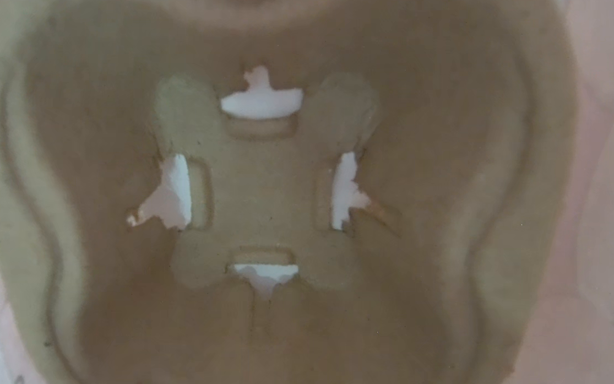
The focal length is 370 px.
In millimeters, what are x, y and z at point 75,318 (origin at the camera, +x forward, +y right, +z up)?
(83, -59, -30)

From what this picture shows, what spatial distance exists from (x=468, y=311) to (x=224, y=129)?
0.257 feet

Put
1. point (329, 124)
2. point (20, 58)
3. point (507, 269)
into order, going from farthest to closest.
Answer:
point (329, 124)
point (507, 269)
point (20, 58)

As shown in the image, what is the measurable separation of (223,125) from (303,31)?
3.6 centimetres

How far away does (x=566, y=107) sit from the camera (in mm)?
80

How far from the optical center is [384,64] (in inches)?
3.84

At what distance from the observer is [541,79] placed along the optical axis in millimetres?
79

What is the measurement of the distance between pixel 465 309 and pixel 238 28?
8.0 centimetres

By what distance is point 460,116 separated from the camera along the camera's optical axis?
91 mm

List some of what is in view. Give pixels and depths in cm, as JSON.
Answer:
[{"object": "tan pulp carrier", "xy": [272, 233], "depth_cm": 12.2}]

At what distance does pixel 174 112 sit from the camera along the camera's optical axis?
4.16 inches

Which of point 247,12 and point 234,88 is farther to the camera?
point 234,88

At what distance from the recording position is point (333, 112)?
4.39 inches

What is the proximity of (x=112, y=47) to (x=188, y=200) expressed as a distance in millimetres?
49

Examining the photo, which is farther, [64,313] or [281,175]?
[281,175]

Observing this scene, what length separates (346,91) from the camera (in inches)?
4.29

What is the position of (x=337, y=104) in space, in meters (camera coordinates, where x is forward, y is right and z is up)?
(0.111, 0.008, 0.022)

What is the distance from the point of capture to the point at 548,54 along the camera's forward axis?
78mm
